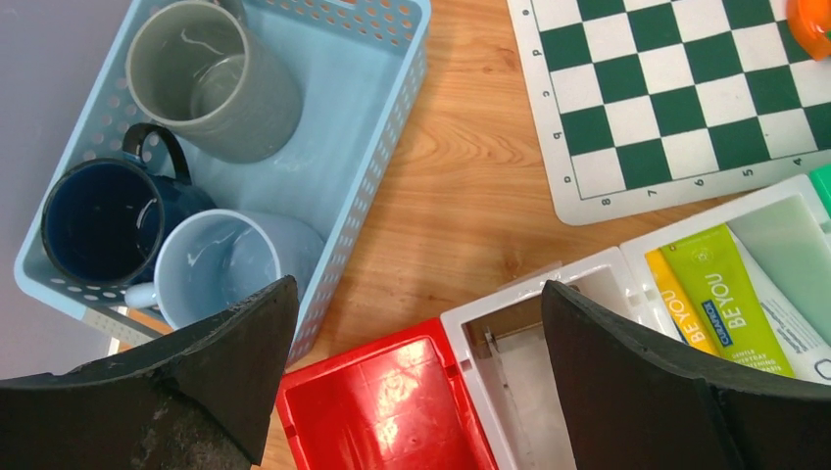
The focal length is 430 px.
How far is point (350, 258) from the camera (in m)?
0.36
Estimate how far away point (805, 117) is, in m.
0.33
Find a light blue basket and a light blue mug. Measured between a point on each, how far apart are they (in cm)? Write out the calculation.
Light blue basket: pixel (347, 44), depth ≈ 36.9 cm
Light blue mug: pixel (232, 250), depth ≈ 34.7 cm
Offset across the image ≈ 20.1 cm
Depth offset = 36.9 − 34.7 = 2.2 cm
Straight-line distance = √(offset across the image² + depth offset²) = √(20.1² + 2.2²) = 20.2 cm
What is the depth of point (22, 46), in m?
0.30
